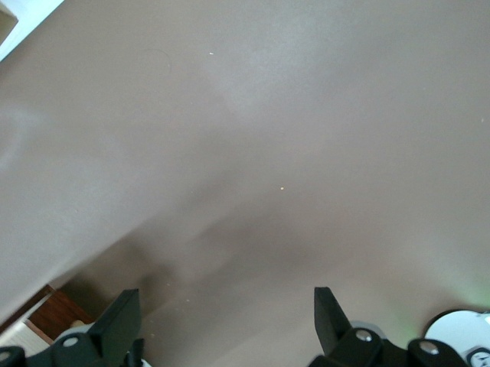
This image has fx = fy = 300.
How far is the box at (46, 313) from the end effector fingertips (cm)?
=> 43.5
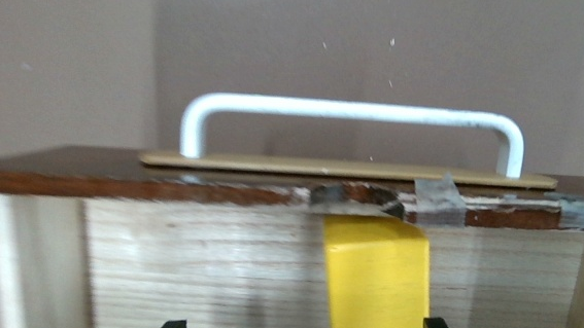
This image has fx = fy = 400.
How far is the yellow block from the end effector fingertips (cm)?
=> 4.3
